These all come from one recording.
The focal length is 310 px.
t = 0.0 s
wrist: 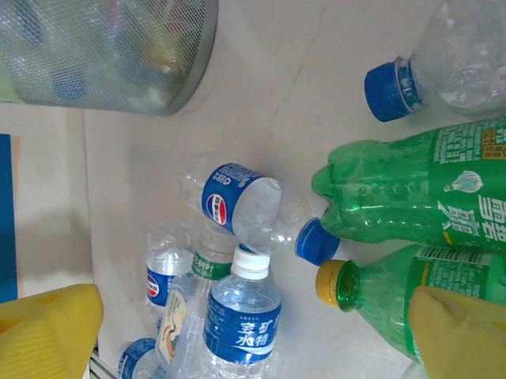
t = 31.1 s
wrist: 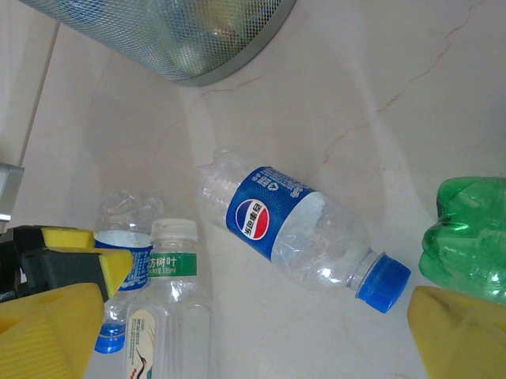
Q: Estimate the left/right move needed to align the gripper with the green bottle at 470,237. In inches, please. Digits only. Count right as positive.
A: 3.8
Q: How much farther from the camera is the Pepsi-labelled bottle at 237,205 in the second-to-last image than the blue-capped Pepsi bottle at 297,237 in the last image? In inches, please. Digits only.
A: 2.1
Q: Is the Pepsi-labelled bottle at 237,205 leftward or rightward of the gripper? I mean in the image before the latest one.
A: left
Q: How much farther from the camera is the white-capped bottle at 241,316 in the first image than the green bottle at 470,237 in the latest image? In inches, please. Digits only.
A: 4.0
